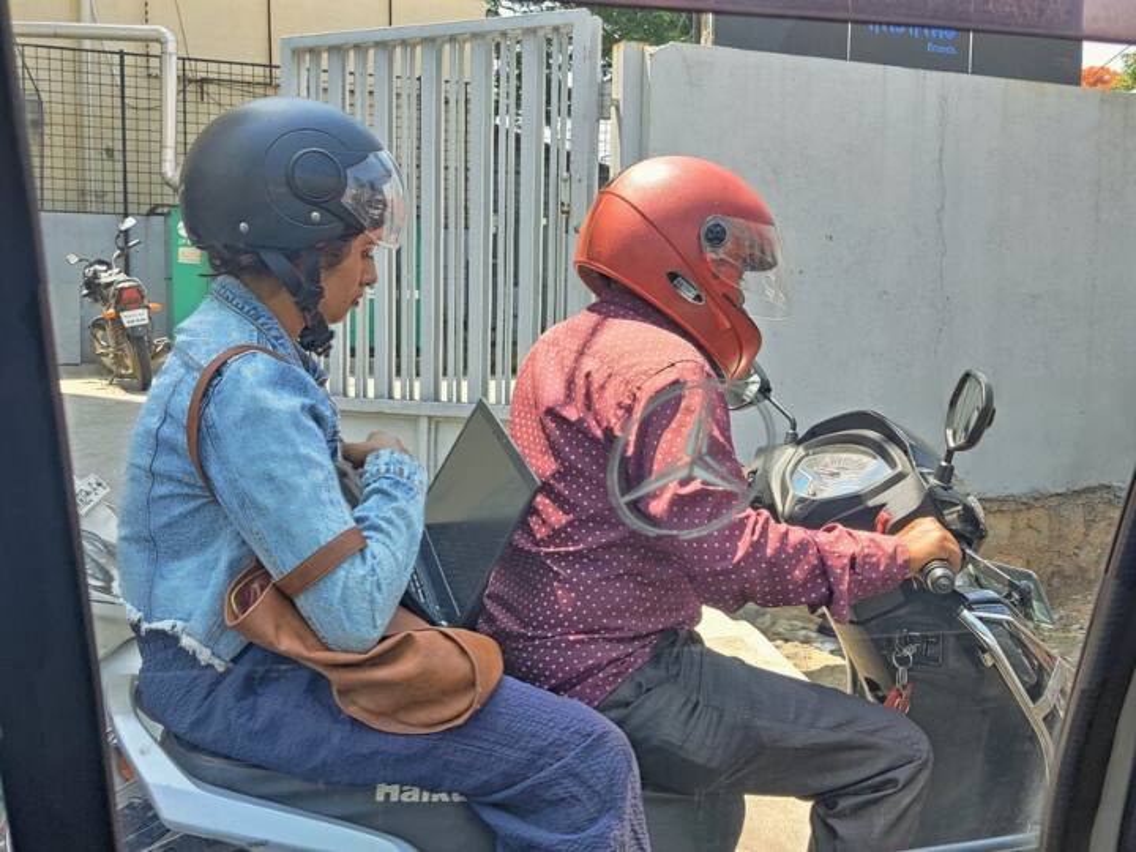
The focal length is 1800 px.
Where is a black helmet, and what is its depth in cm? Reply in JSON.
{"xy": [291, 193], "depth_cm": 243.2}
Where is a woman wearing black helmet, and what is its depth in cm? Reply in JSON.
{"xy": [291, 502], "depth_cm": 221.5}
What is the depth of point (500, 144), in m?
2.948
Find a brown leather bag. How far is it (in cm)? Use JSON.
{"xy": [373, 677], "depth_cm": 226.9}
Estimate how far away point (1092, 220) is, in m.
2.499
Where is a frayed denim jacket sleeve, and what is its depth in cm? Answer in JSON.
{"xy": [308, 496], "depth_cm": 222.3}
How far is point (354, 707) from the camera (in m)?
2.299
